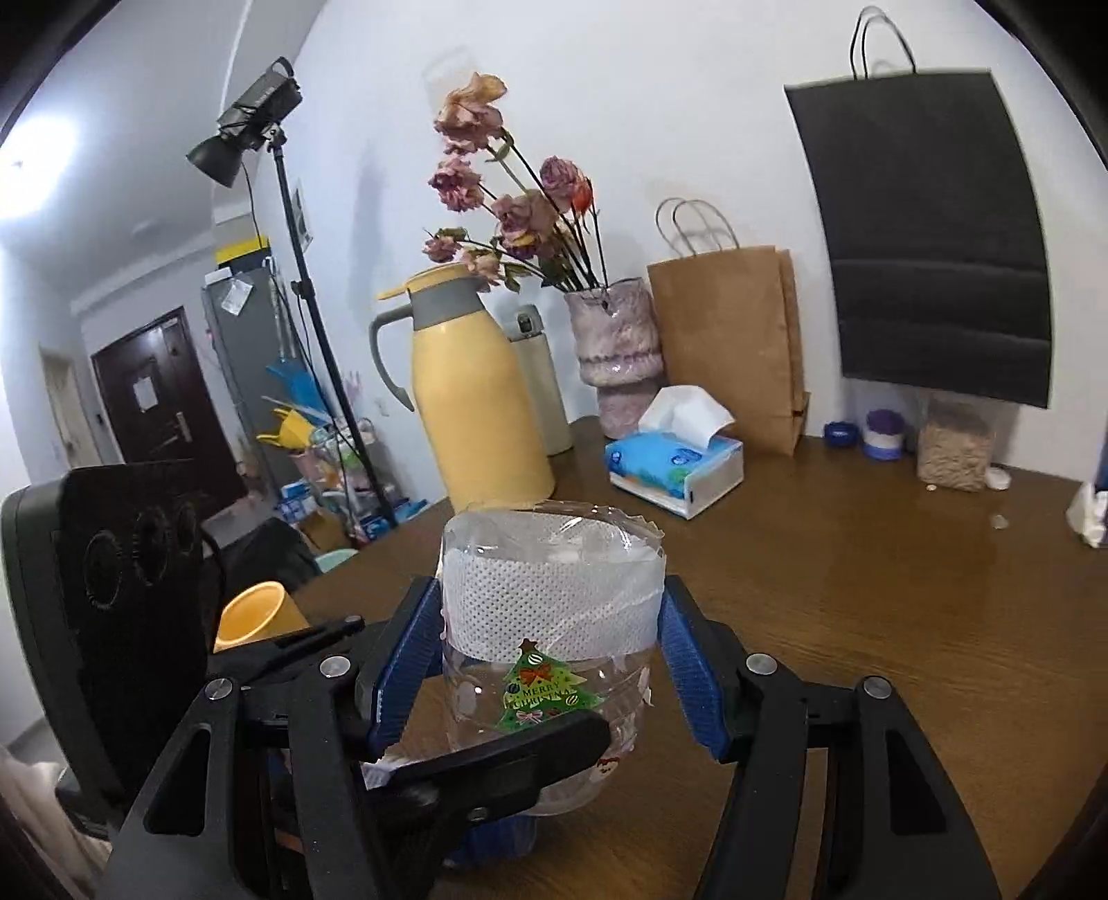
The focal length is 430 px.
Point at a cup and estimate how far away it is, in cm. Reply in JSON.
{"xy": [278, 610], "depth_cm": 31.1}
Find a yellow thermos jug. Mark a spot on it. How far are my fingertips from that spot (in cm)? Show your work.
Where the fingertips would meet: pixel (550, 587), depth ≈ 12.9 cm
Yellow thermos jug: pixel (467, 379), depth ≈ 45.1 cm
Forward = object depth - fingertip depth = 45.1 - 12.9 = 32.2 cm
Right of the fingertips ≈ -8.7 cm
Down from the fingertips ≈ -13.5 cm
Distance = √(forward² + right² + down²) = √(32.2² + (-8.7)² + (-13.5)²) = 36.0 cm
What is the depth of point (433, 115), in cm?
70.4
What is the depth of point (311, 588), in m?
0.472
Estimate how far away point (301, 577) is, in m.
1.003
